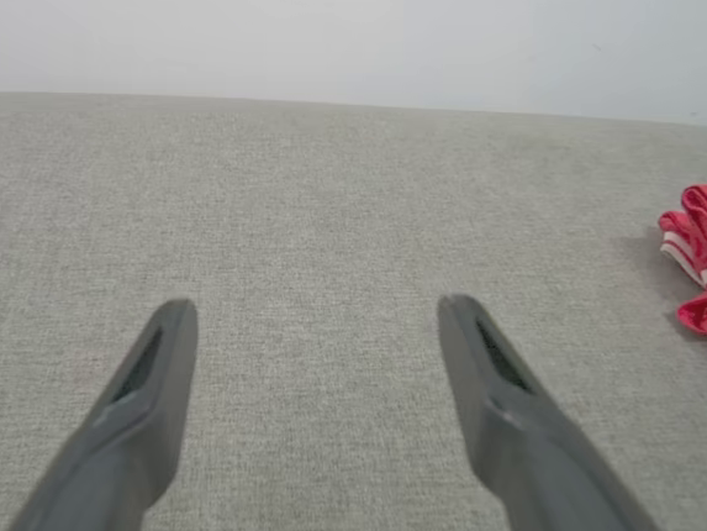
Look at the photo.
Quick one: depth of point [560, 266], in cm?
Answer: It's about 31.1 centimetres away.
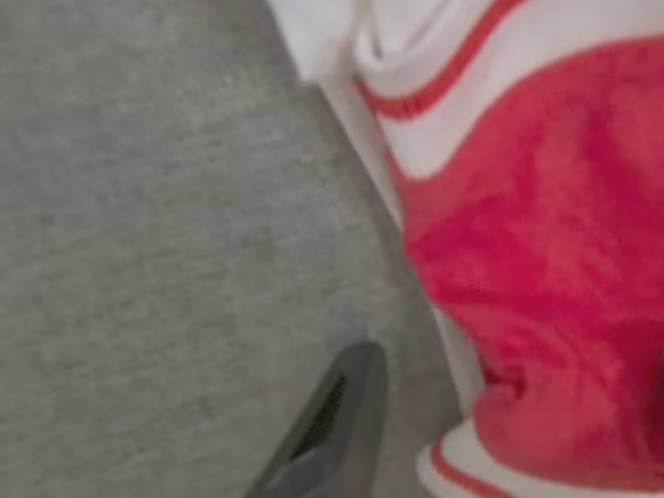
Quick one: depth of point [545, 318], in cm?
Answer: It's about 9.4 centimetres away.
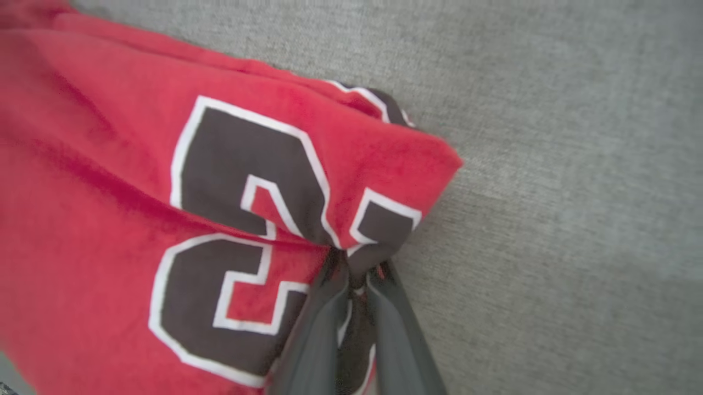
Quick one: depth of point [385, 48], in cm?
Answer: It's about 9.1 centimetres away.
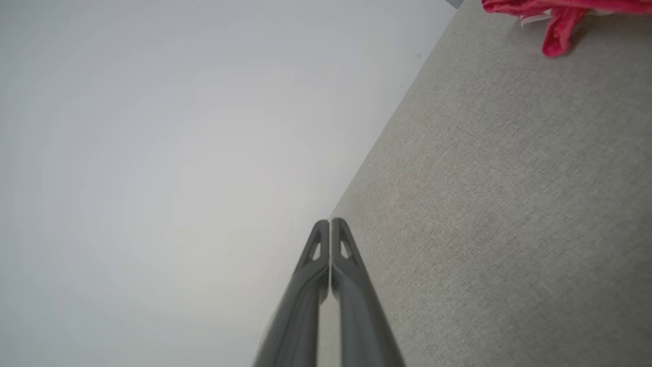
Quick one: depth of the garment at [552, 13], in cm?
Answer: It's about 15.9 centimetres away.
